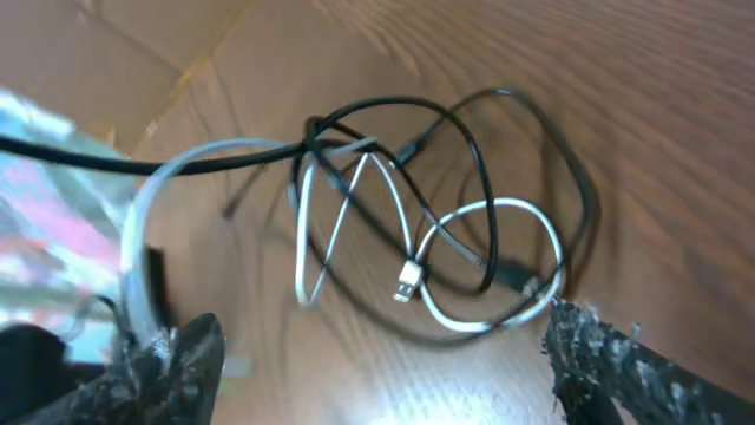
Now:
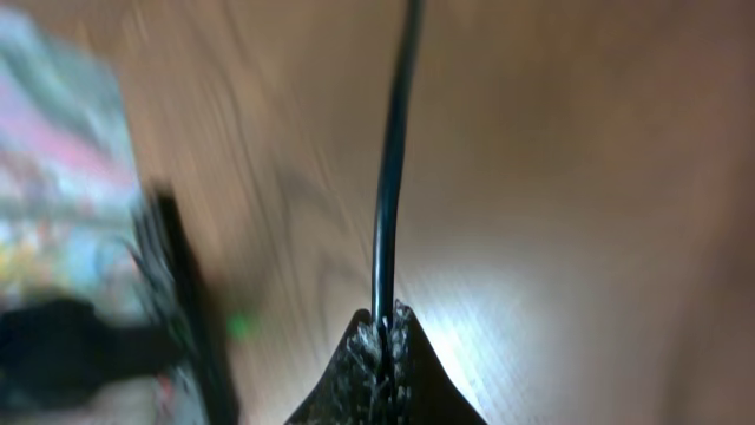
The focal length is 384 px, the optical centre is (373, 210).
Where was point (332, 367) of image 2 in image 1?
on the gripper
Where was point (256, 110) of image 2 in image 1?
[243, 180]
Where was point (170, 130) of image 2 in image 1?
[170, 206]
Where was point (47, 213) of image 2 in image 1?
[47, 297]
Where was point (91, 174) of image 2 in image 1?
[97, 262]
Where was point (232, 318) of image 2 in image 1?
hidden
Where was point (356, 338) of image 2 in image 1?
on the gripper
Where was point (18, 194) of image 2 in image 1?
[24, 281]
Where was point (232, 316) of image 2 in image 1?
hidden
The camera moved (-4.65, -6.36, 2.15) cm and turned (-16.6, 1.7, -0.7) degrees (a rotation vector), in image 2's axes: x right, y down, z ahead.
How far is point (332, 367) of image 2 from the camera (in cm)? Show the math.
Same point in image 1: it moves with the camera, so can't triangulate
Depth by eye ≈ 7.0 cm
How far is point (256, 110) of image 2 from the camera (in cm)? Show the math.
Same point in image 1: (243, 180)
Lens distortion: small
With the camera's turn undone = (243, 180) rotated by (16.6, -1.7, 0.7) degrees = (222, 59)
Shift in y = 59 − 110 = -51 px
Pixels from centre = 59 − 210 = -151 px
Depth = (focal length × move down − pixels from centre × move ahead) / shift = (384 × (-6.36) − (-151) × 2.15) / (-51) = (-2442.24 − (-324.65)) / (-51) = -2117.59 / (-51) = 41.5 cm
